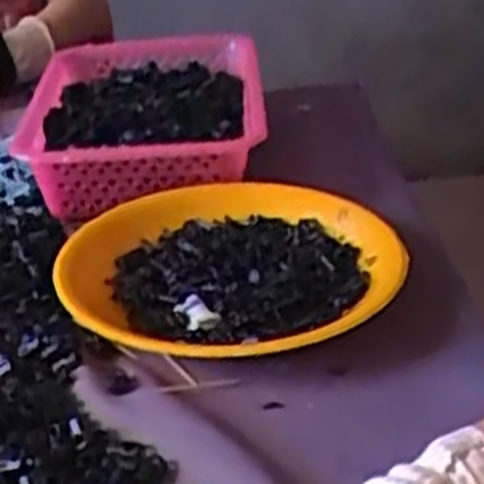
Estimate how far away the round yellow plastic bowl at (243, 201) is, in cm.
69.9
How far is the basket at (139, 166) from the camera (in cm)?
92.9
